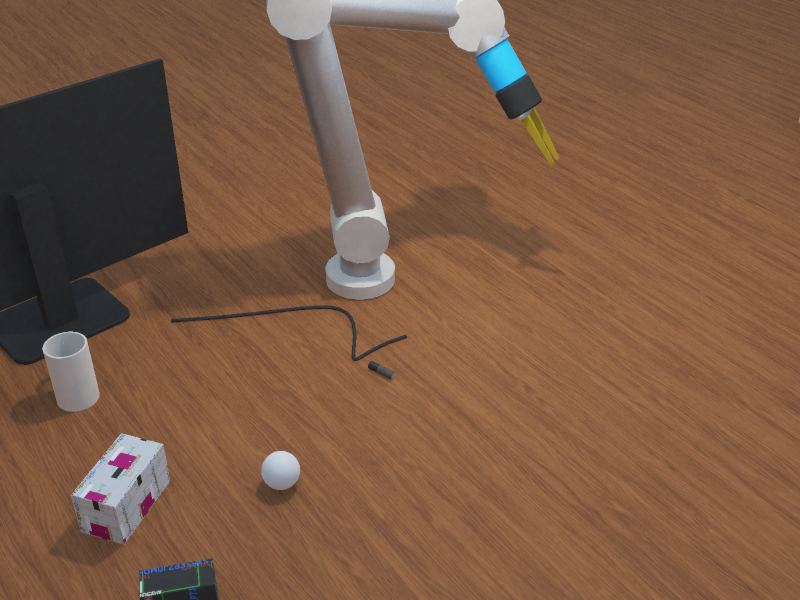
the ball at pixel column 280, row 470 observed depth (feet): 5
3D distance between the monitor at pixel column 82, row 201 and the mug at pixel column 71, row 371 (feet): 1
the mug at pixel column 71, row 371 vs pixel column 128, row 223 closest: mug at pixel column 71, row 371
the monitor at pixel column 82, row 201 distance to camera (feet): 6
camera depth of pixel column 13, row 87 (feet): 9
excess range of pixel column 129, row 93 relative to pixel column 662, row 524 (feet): 1
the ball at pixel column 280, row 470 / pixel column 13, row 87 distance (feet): 6
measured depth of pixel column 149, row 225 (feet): 6
